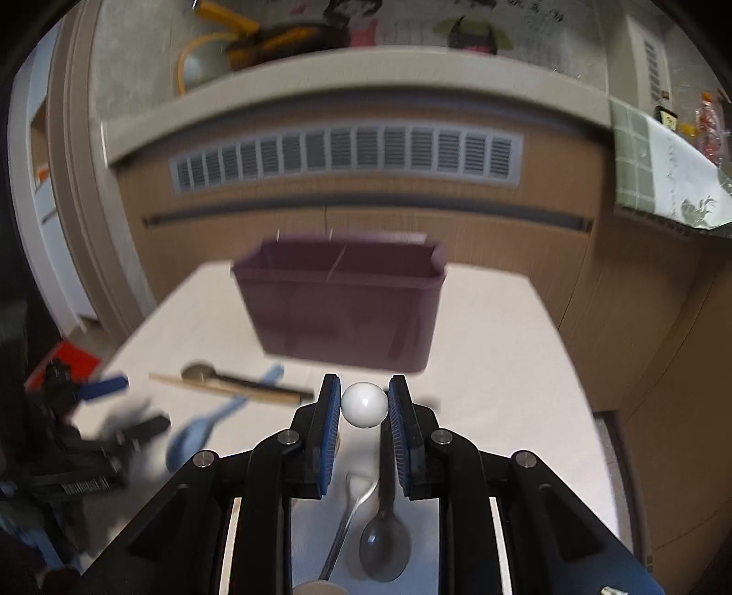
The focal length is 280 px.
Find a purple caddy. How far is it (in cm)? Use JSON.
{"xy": [343, 311], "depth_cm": 23.0}
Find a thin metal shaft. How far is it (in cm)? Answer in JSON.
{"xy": [347, 526], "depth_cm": 15.3}
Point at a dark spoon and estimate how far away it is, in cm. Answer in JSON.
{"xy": [383, 544], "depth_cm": 13.9}
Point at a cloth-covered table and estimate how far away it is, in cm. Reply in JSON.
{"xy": [503, 366], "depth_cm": 26.4}
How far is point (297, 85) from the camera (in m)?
0.280
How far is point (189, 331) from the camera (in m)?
0.331
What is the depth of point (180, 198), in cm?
42.4
